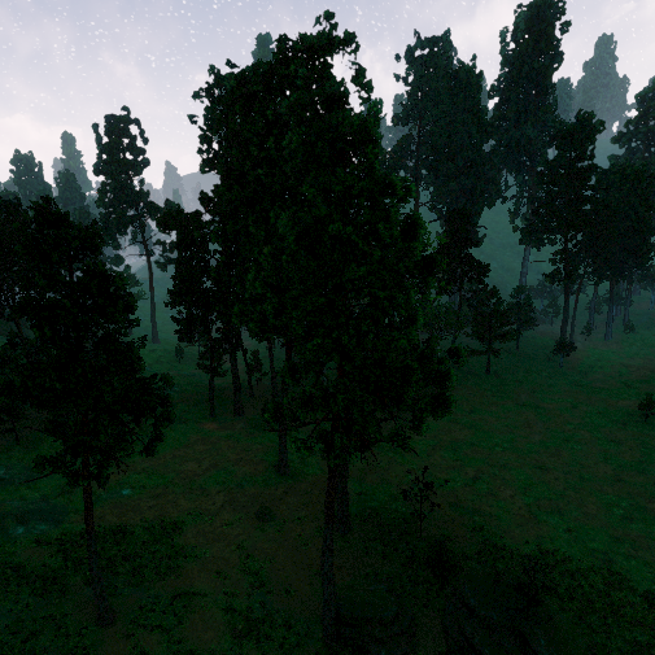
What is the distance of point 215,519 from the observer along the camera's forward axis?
34.3 metres

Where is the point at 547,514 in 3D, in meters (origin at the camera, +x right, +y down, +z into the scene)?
(18.56, 15.96, 36.45)

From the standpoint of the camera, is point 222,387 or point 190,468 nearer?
point 190,468

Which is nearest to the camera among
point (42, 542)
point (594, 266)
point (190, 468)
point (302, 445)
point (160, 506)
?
point (302, 445)

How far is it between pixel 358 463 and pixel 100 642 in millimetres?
27549

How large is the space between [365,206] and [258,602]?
2562 cm

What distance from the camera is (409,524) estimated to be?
34.8m

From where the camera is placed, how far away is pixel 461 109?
78177 millimetres

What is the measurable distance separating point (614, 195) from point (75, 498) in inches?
3571

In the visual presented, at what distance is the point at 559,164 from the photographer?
2769 inches

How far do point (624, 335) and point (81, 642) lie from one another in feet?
309

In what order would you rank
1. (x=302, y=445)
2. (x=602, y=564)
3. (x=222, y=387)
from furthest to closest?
(x=222, y=387) > (x=602, y=564) > (x=302, y=445)

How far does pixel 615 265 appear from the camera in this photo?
7417 cm

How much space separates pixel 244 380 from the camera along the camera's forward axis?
67311mm

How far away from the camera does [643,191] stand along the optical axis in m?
72.5

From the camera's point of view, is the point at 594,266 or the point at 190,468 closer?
the point at 190,468

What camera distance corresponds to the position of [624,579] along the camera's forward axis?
29.8 m

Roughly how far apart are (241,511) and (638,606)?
28500mm

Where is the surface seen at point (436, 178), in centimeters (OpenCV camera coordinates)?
(2005, -2784, 8070)

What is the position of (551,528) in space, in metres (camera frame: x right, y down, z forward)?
(17.98, 16.35, 34.70)

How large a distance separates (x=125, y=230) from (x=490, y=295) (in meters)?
62.4

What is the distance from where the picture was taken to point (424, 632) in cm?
2558

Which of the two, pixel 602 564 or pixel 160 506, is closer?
pixel 602 564
